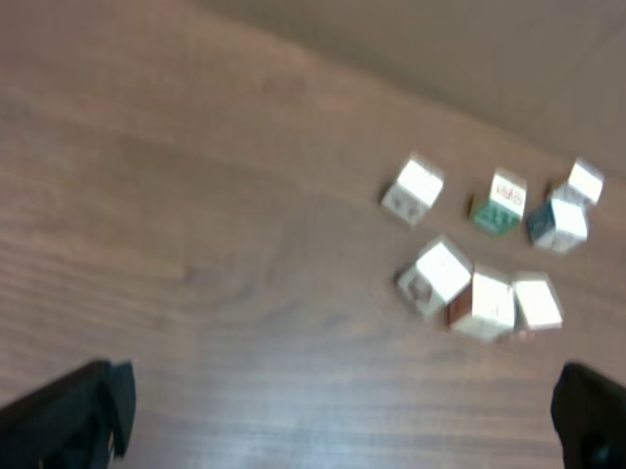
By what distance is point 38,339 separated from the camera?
0.21 meters

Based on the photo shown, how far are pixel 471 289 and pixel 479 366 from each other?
0.170 ft

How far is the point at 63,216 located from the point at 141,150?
67 mm

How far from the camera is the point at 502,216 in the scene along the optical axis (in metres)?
0.32

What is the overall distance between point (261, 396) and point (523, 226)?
0.26 m

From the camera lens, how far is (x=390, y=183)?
33.5cm

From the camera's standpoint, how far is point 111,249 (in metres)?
0.24

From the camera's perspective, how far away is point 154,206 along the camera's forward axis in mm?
265

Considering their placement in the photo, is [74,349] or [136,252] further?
[136,252]

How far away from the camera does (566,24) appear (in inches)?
13.48

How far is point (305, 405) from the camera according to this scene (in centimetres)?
22.8

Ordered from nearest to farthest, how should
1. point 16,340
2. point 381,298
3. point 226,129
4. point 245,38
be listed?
point 16,340 < point 381,298 < point 226,129 < point 245,38

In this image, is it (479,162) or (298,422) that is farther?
(479,162)

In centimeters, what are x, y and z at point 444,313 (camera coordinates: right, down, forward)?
(8.9, 5.4, 28.4)

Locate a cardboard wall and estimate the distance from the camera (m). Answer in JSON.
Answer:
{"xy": [535, 52], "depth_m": 0.367}

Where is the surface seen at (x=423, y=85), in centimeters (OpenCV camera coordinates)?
(11.0, -14.9, 41.9)

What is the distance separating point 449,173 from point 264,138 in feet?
0.53

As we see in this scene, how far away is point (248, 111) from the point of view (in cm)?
33.2
